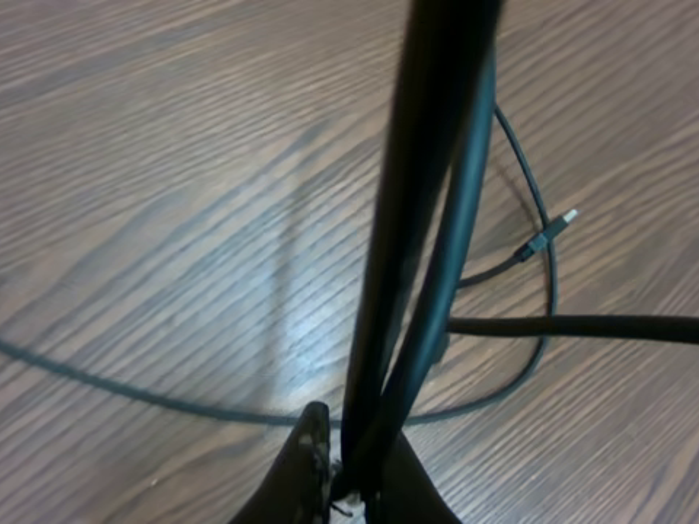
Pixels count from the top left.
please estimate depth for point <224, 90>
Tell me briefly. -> Approximately 28.0 cm.
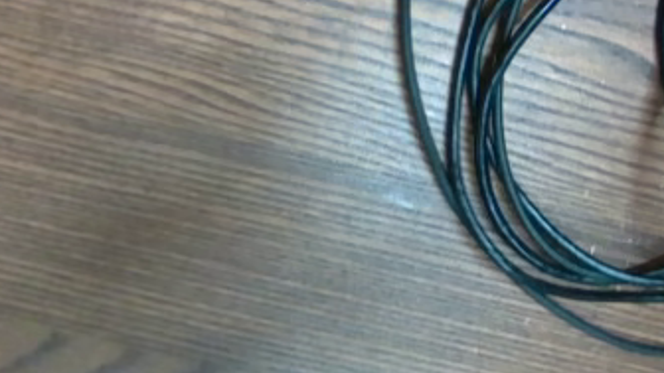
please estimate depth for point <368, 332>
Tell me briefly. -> Approximately 26.0 cm.
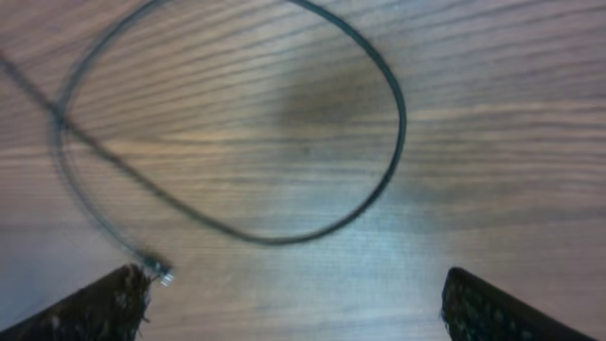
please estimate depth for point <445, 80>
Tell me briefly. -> Approximately 18.7 cm.
